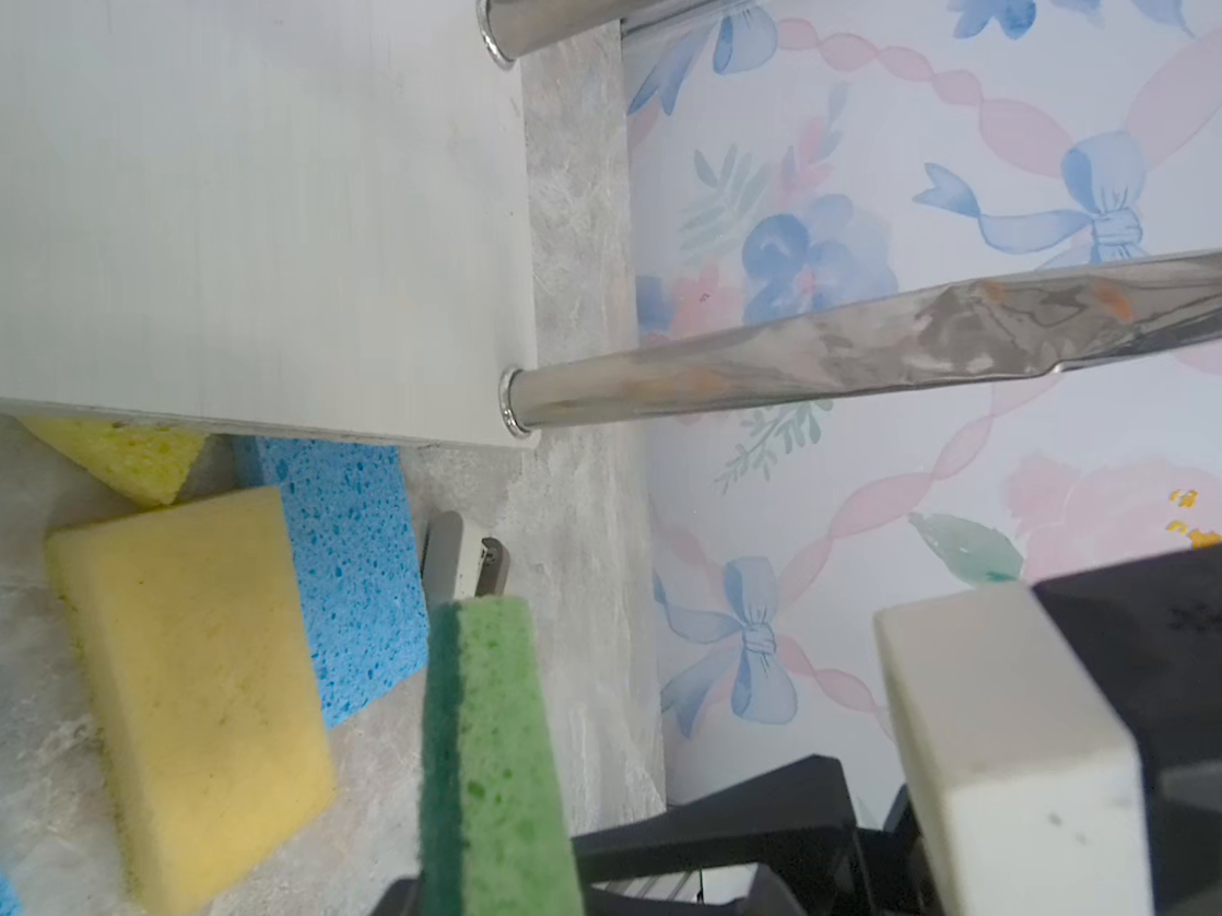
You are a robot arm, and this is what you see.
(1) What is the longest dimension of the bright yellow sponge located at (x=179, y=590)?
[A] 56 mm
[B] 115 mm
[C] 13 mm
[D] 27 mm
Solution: B
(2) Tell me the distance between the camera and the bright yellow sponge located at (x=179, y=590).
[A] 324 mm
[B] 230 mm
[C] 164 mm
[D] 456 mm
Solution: B
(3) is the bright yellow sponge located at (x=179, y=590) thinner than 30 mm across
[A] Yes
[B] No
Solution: B
